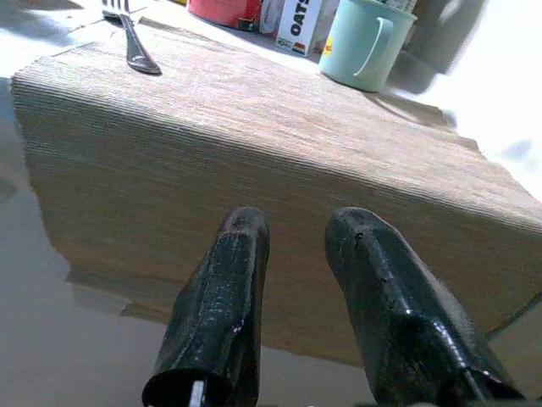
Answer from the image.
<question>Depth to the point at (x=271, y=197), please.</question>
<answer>about 0.201 metres</answer>
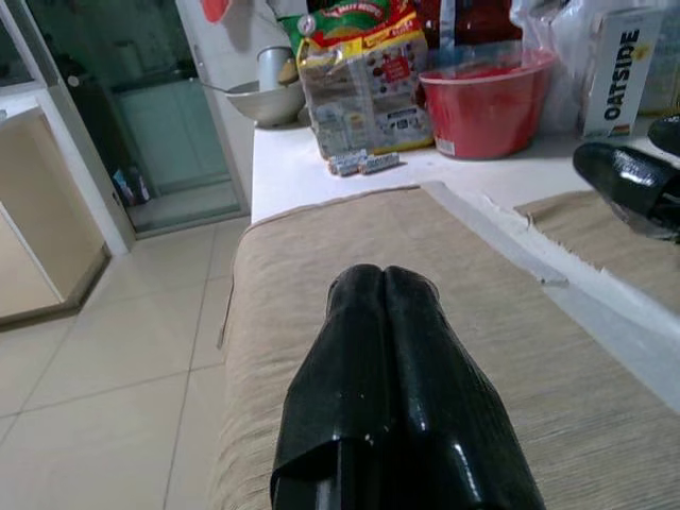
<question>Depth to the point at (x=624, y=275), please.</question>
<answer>about 0.255 metres</answer>
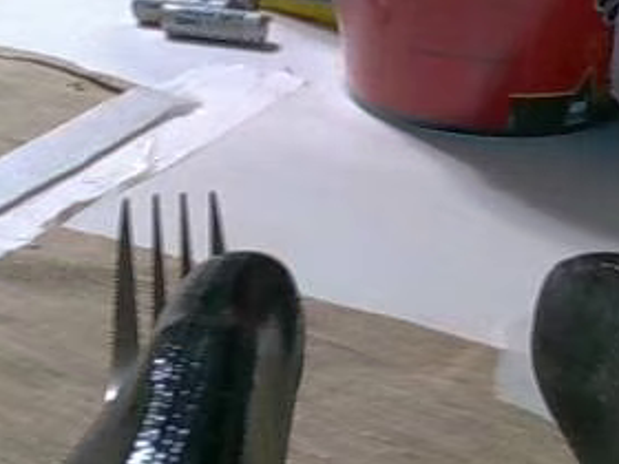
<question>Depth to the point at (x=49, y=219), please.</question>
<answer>about 0.244 metres</answer>
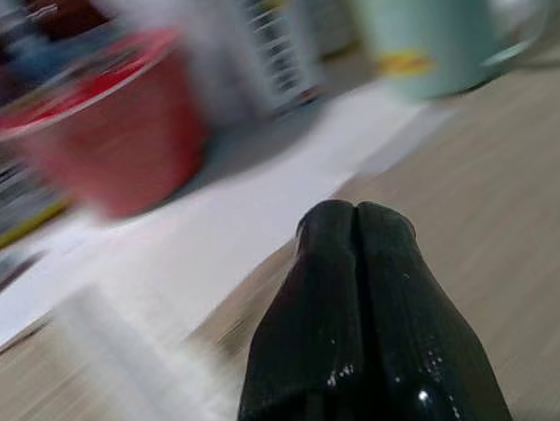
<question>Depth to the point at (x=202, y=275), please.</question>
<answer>about 0.250 metres</answer>
